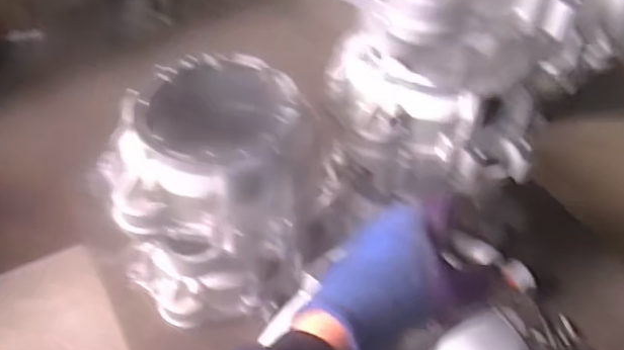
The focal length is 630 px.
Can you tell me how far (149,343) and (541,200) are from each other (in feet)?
2.488

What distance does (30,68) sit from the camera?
2.226 m

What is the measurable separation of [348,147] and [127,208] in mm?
409

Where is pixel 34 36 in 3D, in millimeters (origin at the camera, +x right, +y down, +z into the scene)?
(-993, -494, 2168)

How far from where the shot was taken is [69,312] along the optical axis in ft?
3.491

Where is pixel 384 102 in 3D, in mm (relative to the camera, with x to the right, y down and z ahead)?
(99, -106, 991)

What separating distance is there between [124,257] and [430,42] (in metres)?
0.645

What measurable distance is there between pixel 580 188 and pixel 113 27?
1.810 metres

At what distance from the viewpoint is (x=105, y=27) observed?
2.296 m

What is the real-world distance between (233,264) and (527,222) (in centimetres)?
62.4

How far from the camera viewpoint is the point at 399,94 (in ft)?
3.206

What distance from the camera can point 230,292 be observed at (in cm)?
106.1

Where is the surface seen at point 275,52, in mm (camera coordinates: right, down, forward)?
(-142, -413, 2197)

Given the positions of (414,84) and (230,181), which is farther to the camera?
(414,84)

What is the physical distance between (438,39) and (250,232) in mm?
346

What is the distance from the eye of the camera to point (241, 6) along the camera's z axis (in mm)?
2237

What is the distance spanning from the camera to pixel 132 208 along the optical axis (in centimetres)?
87.1

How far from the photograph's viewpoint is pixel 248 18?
224.0cm

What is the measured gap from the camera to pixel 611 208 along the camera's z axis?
2.420m
